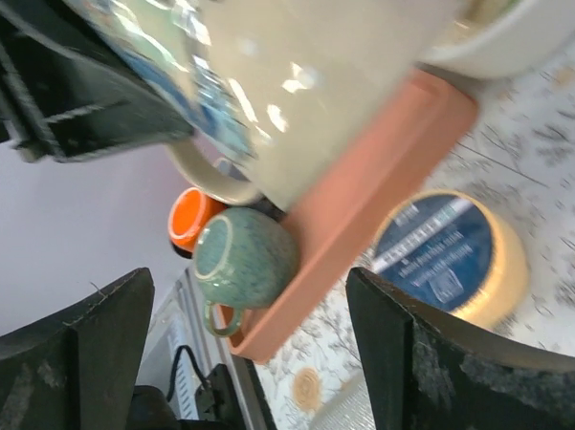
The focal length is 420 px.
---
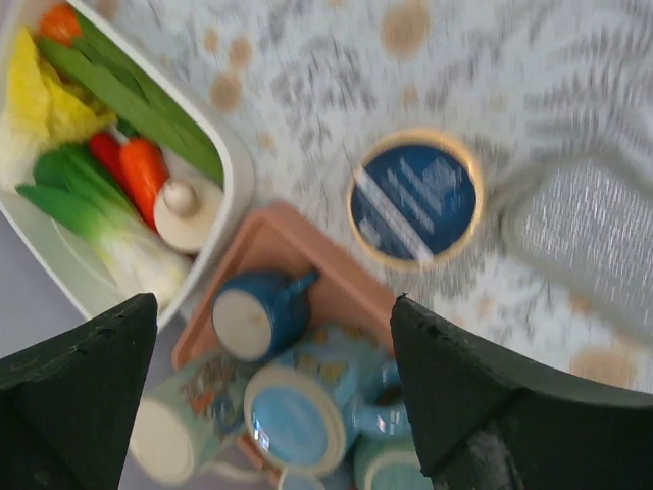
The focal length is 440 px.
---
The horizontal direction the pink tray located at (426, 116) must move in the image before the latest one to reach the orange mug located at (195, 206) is left.
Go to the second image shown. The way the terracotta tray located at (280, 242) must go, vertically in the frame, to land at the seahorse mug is down.
